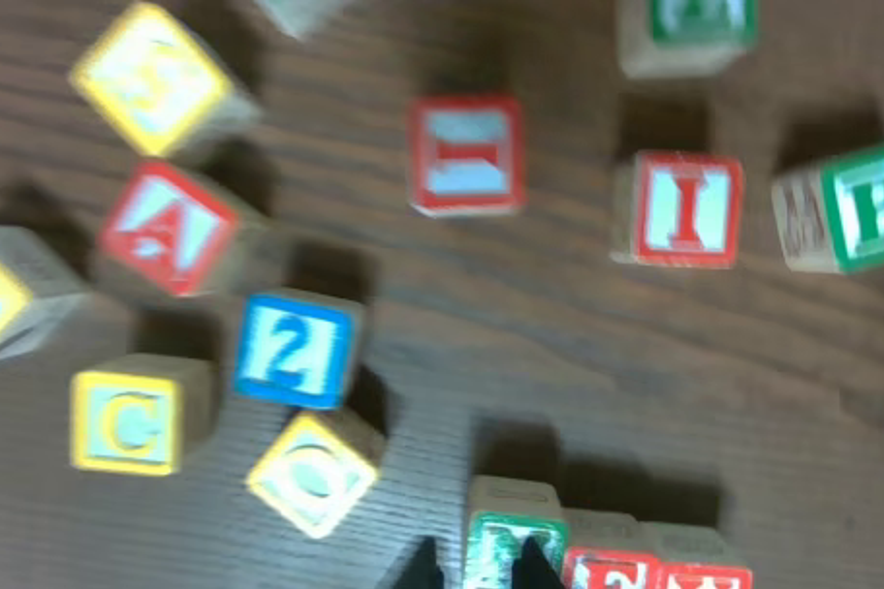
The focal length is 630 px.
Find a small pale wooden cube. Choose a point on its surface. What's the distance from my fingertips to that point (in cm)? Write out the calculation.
Where the fingertips would meet: pixel (465, 572), depth ≈ 9.5 cm
Small pale wooden cube: pixel (142, 396), depth ≈ 18.3 cm
Ahead = object depth − fingertip depth = 18.3 − 9.5 = 8.8 cm
Right of the fingertips ≈ -9.5 cm
Down from the fingertips ≈ -2.0 cm
Distance = √(ahead² + right² + down²) = √(8.8² + (-9.5)² + (-2.0)²) = 13.1 cm
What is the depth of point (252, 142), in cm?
20.2
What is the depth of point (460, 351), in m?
0.214
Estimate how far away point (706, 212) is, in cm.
17.9
